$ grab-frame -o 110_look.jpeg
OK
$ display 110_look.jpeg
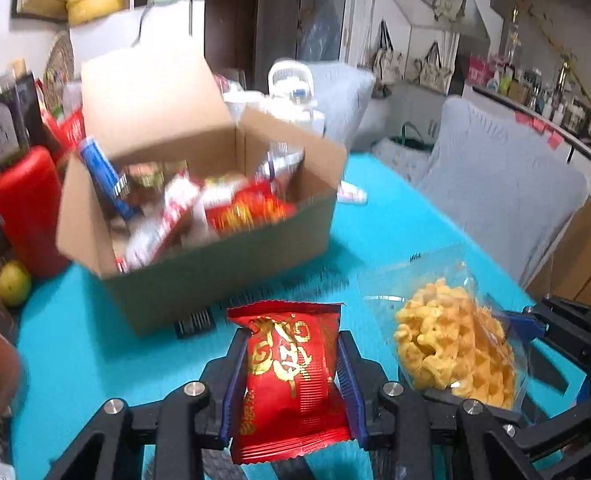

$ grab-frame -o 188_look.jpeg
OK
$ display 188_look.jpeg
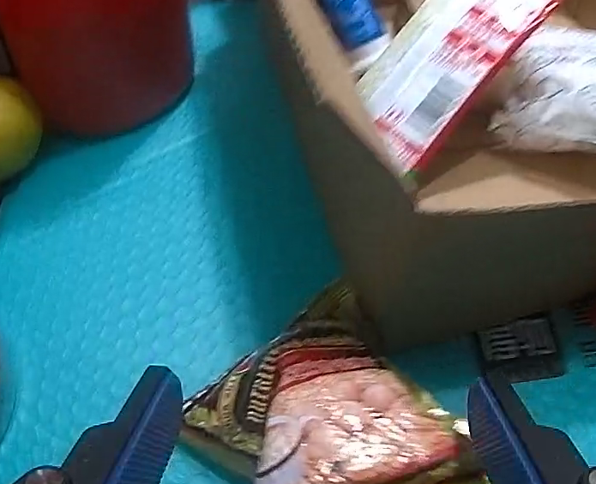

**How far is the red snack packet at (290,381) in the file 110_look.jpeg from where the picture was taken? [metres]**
0.084 meters

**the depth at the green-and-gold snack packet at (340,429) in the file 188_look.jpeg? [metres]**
0.126 meters

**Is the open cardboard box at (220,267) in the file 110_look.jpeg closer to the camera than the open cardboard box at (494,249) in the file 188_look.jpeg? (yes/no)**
no

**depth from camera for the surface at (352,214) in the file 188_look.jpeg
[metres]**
0.176 meters

